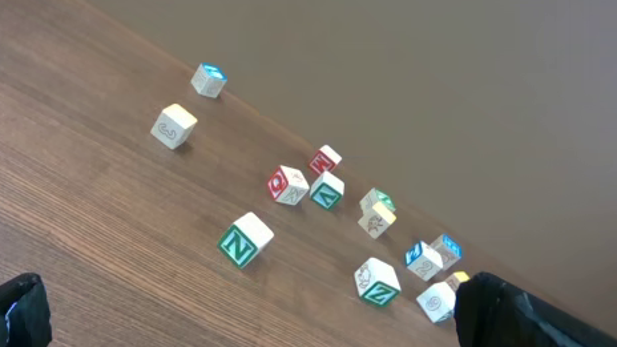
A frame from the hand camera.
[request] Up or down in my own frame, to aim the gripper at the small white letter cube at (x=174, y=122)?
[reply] Down
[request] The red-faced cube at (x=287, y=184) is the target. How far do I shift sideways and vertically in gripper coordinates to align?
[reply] 2.8 cm to the right, 16.7 cm down
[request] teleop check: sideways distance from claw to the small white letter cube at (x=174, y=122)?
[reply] 8.4 cm to the left
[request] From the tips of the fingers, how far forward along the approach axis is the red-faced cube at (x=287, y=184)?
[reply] About 32.1 cm
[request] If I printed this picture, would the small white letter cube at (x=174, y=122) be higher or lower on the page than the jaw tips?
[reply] Higher
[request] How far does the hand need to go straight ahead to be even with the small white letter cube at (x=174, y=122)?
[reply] About 31.6 cm
